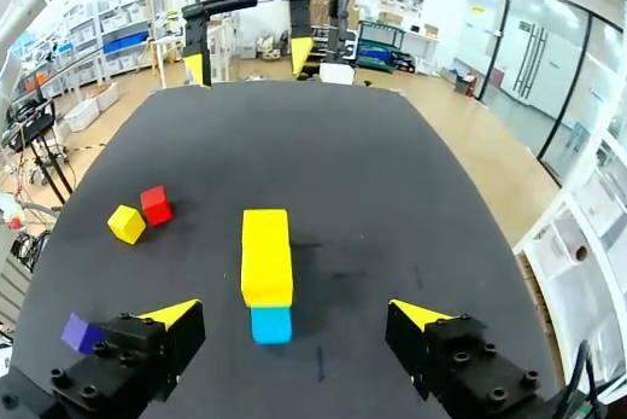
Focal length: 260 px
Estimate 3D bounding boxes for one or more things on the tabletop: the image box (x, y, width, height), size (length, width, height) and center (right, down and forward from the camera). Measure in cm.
- yellow cube: [107, 205, 39, 40], [3.5, 3.3, 3.1], [-21.3, 1.9, 23.6] cm
- red cube: [141, 186, 31, 40], [3.2, 3.1, 3.0], [-18.4, -0.3, 26.1] cm

